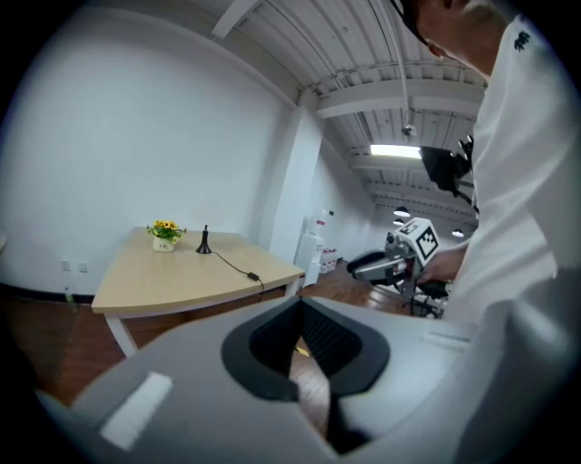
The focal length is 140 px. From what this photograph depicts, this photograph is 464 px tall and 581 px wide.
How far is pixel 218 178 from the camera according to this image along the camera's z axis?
115.9 centimetres

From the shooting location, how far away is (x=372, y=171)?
12.214 feet

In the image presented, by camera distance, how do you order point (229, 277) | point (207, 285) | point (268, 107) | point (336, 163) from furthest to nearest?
point (336, 163)
point (268, 107)
point (229, 277)
point (207, 285)

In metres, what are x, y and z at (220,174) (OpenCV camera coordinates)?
(-0.685, -0.536, 1.160)

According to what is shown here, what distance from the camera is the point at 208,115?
2.944 feet

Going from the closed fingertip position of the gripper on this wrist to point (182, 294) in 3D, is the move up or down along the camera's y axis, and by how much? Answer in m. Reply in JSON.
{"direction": "down", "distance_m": 0.156}

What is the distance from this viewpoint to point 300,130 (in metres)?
1.491

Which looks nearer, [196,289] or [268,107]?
[196,289]

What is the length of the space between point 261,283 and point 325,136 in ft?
8.641

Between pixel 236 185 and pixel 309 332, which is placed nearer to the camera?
pixel 309 332

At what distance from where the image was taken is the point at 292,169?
5.105 ft

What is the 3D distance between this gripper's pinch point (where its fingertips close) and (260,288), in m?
0.539

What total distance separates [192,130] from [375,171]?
4514 millimetres

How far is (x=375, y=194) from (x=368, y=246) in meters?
2.023

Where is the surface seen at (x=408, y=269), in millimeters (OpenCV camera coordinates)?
(231, 78, 218)

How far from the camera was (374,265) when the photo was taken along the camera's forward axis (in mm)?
238

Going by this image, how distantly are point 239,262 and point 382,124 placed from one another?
2952 millimetres

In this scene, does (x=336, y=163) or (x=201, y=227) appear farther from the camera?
(x=336, y=163)

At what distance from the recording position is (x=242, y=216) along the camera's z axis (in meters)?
1.449

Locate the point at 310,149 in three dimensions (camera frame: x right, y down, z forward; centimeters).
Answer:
(24.0, -111.3, 169.1)

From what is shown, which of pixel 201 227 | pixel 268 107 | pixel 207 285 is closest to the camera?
pixel 207 285

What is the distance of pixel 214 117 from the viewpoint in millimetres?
944

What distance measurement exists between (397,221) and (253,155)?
5.084 metres

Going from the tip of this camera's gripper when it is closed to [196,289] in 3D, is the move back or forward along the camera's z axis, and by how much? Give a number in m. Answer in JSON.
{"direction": "forward", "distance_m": 0.296}

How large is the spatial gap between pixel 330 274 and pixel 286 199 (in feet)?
6.741

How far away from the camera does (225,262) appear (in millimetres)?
701

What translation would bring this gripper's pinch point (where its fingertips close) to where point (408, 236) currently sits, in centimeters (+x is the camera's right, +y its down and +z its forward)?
(21.6, -4.3, 10.9)
